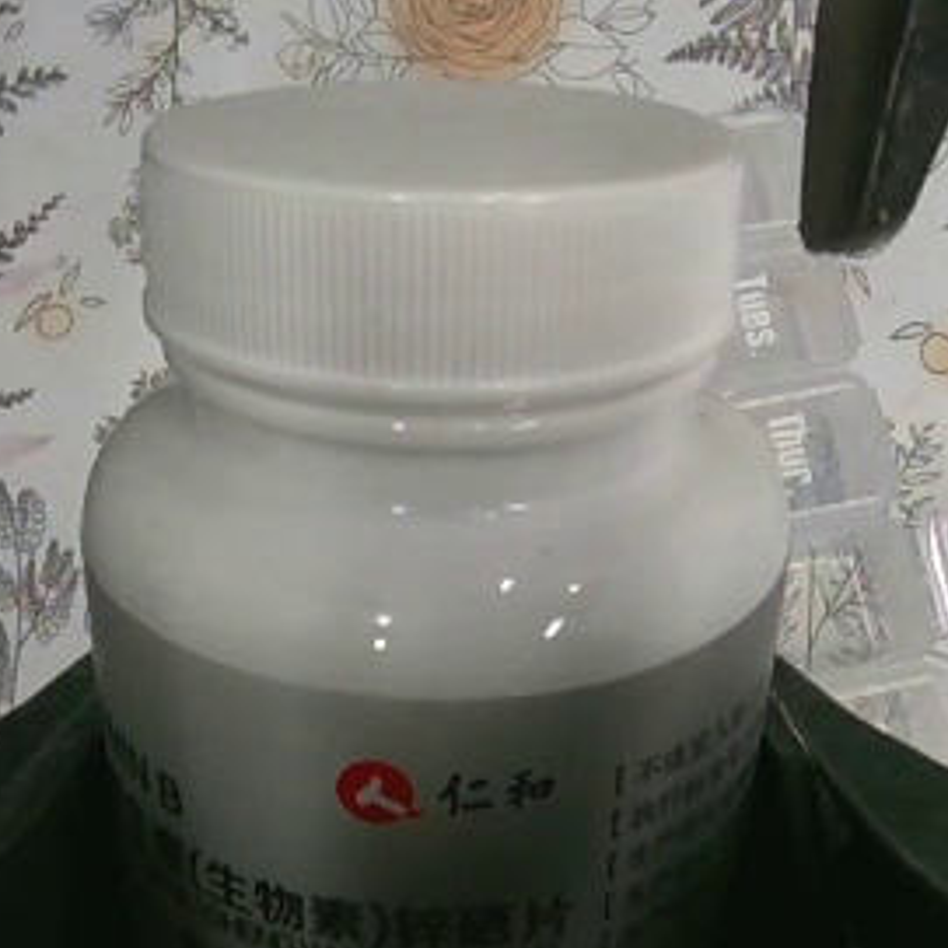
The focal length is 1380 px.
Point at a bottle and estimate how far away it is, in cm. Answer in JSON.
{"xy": [435, 547], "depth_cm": 7.9}
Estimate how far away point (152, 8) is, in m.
0.300
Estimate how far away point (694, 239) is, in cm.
7.9
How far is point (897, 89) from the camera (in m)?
0.095
